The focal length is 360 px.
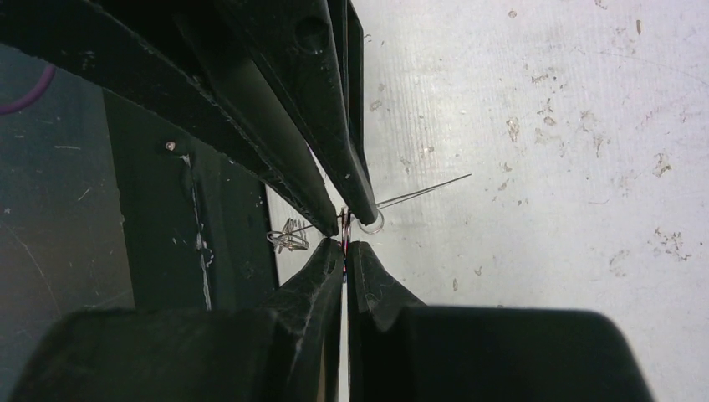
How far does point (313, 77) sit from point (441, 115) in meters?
0.252

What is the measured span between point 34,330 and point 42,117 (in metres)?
0.201

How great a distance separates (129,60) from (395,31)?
287 mm

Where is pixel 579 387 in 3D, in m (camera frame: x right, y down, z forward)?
(0.019, 0.016, 0.030)

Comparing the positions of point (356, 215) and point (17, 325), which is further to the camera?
point (17, 325)

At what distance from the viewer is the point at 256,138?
10.3cm

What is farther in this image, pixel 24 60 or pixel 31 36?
pixel 24 60

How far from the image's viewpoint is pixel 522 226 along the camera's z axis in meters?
0.321

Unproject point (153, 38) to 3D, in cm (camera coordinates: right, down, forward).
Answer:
(-4.1, -3.4, 7.5)

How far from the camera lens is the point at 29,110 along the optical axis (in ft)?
1.105

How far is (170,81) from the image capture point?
84 millimetres

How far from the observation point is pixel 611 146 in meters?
0.317

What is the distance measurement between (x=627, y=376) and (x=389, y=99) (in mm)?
312

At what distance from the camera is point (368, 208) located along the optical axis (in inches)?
5.24

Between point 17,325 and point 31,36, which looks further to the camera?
point 17,325

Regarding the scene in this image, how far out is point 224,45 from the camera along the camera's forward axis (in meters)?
0.091

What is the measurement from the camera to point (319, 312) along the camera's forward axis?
0.250 ft
